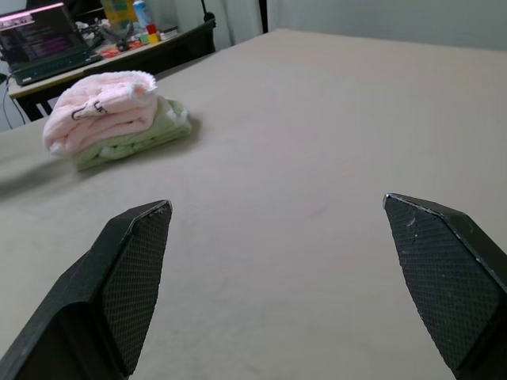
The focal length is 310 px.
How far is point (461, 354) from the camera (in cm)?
6.7
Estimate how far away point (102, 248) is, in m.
0.07
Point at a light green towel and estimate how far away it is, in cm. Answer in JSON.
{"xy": [171, 126], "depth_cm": 46.2}
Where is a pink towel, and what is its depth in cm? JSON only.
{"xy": [108, 104], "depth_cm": 41.1}
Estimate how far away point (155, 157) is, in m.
0.45
